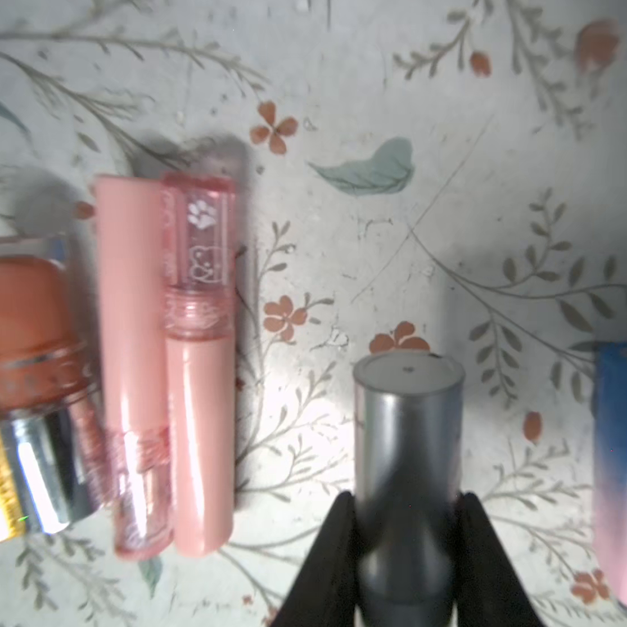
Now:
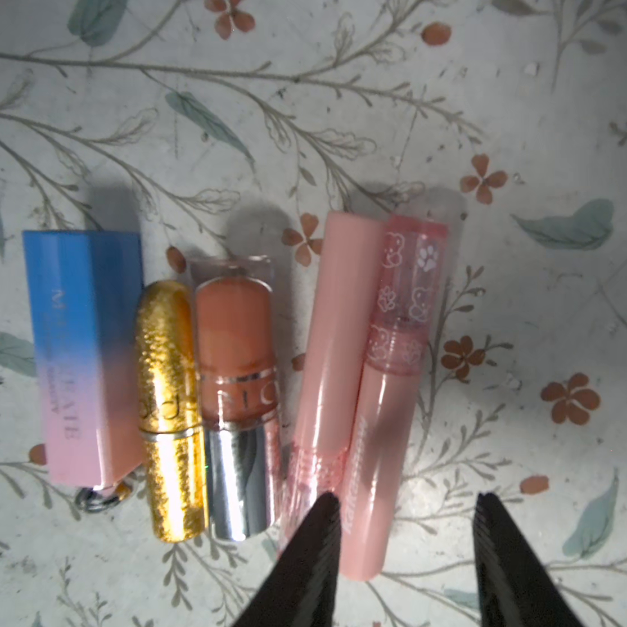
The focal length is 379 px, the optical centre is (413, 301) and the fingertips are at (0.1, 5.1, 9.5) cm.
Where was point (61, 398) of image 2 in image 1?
out of view
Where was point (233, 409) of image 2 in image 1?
[20, 395]
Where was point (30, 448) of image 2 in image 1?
out of view
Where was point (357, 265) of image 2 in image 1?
[133, 231]
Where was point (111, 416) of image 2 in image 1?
out of view
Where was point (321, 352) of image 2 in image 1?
[114, 326]
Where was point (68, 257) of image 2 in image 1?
out of view
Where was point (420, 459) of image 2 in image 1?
[260, 427]
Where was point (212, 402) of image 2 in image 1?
out of view
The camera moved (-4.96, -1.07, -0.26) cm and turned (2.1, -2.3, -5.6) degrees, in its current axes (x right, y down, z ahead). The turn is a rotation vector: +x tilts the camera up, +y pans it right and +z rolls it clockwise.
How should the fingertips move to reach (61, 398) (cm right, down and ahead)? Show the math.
Match in image 1: out of view, so can't triangulate
Depth ≈ 10.6 cm
Right of the camera = (x − centre x) × depth ÷ focal length = (61 − 413) × 10.6 ÷ 379 = -9.8 cm
Down from the camera = (y − centre y) × depth ÷ focal length = (398 − 301) × 10.6 ÷ 379 = 2.7 cm
Offset = (right, down, depth) − fingertips = (-9.8, 2.7, 10.6) − (0.1, 5.1, 9.5) = (-9.9, -2.4, 1.1) cm
Between the fingers? no
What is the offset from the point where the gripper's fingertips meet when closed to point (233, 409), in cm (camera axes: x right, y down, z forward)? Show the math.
Match in image 1: (20, 395)
Lens distortion: small
Without the rotation = (20, 395) rotated by (-2.1, 2.3, 5.6) degrees = (40, 369)
Parallax in x = 40 − 233 = -193 px
Pixels from centre = 40 − 413 = -373 px
Depth = (focal length × move right − pixels from centre × move ahead) ÷ parallax = (379 × (-4.96) − (-373) × (-0.26)) ÷ (-193) = (-1879.84 − 96.98) ÷ (-193) = -1976.82 ÷ (-193) = 10.2 cm
Right of the camera ≈ -4.9 cm
Down from the camera ≈ 2.7 cm
Offset = (right, down, depth) − fingertips = (-4.9, 2.7, 10.2) − (0.1, 5.1, 9.5) = (-5.0, -2.4, 0.7) cm
Between the fingers? no
